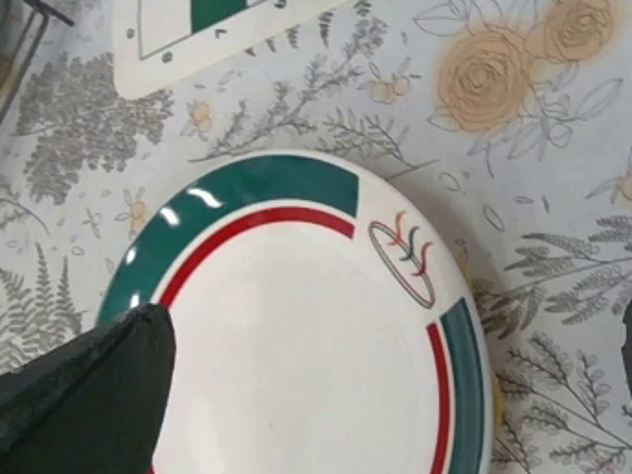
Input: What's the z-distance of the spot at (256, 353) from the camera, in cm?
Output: Approximately 33.9 cm
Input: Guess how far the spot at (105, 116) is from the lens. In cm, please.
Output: Approximately 44.7 cm
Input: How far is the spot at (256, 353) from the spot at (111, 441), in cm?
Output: Approximately 21.7 cm
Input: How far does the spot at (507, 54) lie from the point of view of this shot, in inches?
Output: Approximately 12.0 in
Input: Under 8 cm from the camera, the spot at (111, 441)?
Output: No
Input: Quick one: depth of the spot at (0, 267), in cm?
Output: Approximately 48.2 cm
